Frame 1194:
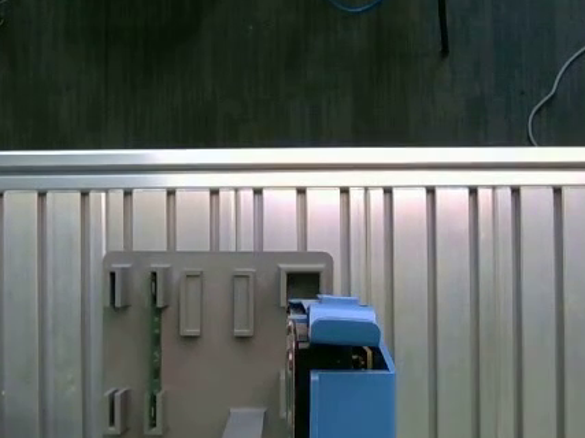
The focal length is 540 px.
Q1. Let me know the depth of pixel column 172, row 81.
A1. around 133.8 centimetres

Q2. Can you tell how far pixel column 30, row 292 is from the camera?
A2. around 49.0 centimetres

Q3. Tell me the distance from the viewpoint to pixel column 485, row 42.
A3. around 136.0 centimetres

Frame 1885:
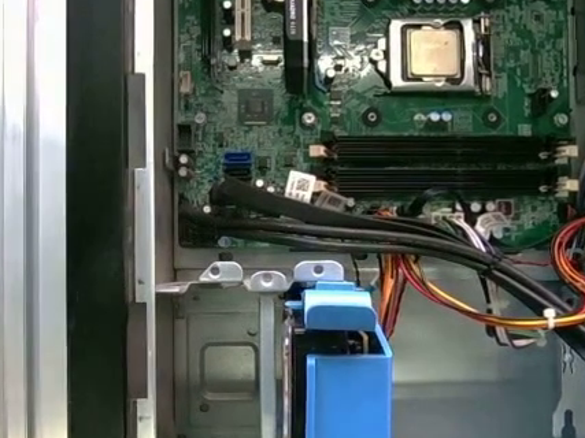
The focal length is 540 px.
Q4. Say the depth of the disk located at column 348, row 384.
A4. around 11.9 centimetres

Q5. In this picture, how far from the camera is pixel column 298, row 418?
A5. around 12.6 centimetres

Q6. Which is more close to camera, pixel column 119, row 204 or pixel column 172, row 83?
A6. pixel column 119, row 204

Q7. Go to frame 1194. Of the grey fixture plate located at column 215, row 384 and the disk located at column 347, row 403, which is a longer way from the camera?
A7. the grey fixture plate

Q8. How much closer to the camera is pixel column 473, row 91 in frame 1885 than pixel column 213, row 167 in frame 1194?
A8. 16.4 centimetres

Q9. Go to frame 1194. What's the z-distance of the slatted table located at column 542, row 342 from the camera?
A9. around 49.0 centimetres

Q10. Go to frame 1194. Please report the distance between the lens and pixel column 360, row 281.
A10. around 49.4 centimetres

